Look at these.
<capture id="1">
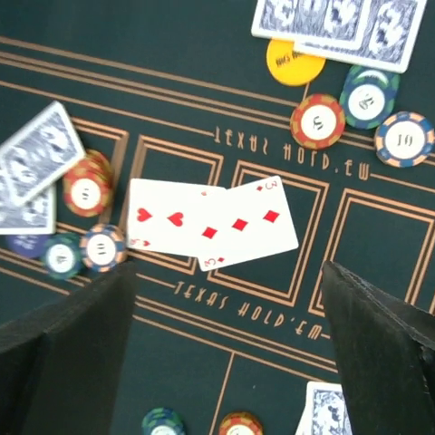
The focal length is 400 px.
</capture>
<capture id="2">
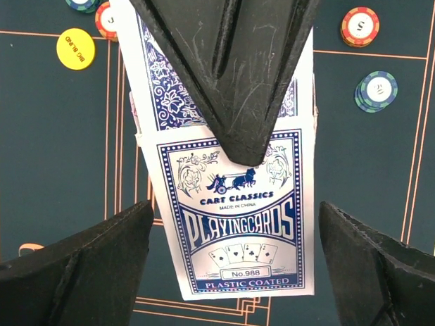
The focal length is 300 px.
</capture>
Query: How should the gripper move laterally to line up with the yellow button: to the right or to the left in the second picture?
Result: Left
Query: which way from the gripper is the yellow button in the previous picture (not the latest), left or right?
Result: Right
